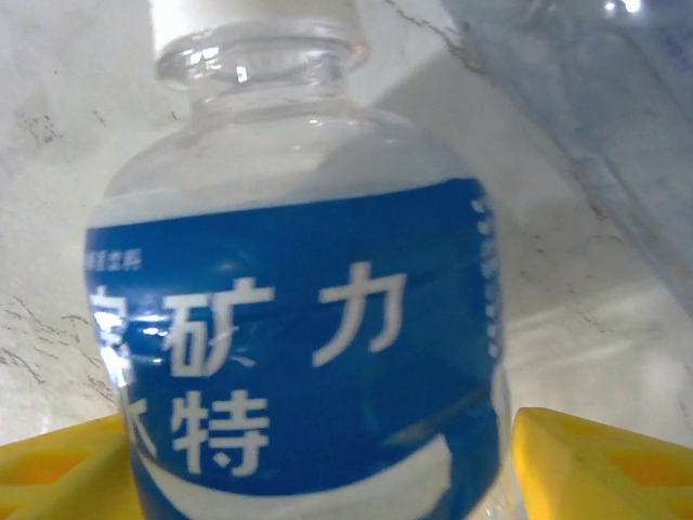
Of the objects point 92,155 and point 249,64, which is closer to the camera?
point 249,64

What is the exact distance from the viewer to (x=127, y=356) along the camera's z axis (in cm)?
6.1

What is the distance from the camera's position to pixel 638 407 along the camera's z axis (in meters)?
0.113

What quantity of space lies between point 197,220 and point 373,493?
0.151ft

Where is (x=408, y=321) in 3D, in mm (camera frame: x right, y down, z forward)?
(9, 8, 62)

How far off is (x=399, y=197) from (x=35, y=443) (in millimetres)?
73

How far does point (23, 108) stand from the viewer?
3.90 inches

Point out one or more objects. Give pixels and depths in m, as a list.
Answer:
- bottle (304,326): 0.058 m

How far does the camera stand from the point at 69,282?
0.108 m

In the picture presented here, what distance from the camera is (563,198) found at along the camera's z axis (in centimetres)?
10.1

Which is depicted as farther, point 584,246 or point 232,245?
point 584,246

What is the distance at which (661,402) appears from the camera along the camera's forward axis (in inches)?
4.42

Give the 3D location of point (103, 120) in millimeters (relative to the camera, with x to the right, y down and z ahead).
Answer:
(-57, -34, 99)

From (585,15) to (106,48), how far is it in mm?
107

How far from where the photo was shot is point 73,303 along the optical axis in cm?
10.9

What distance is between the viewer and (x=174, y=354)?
58 millimetres

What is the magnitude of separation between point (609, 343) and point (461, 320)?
6.6 cm

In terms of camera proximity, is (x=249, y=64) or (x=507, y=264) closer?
(x=249, y=64)
